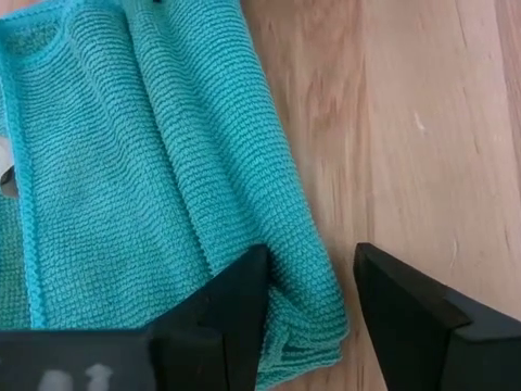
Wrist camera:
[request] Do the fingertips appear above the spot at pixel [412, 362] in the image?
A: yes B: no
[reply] A
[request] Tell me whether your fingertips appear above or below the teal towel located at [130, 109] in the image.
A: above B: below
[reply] B
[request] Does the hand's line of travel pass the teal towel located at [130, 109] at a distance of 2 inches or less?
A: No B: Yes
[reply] A
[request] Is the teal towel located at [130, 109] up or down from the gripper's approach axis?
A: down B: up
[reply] B
